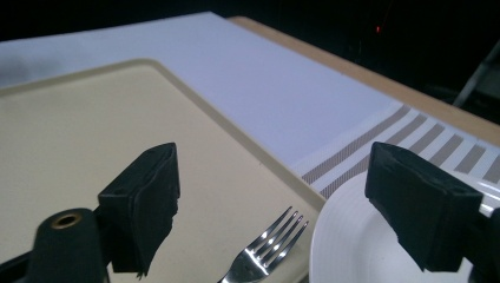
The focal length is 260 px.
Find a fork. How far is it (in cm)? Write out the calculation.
Position in the image: (256, 262)
Edge pixels: (253, 242), (277, 265)
Apparent span = √((277 − 253)² + (265 − 242)²) = 33 px
Real span ≈ 2.3 cm
Depth = focal length × real span ÷ apparent span = 260 × 2.3 ÷ 33 = 18.1 cm
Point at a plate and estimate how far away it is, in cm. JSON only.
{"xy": [359, 255], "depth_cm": 17.0}
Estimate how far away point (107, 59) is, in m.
0.417
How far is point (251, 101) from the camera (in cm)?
34.8
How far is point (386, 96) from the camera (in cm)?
38.2
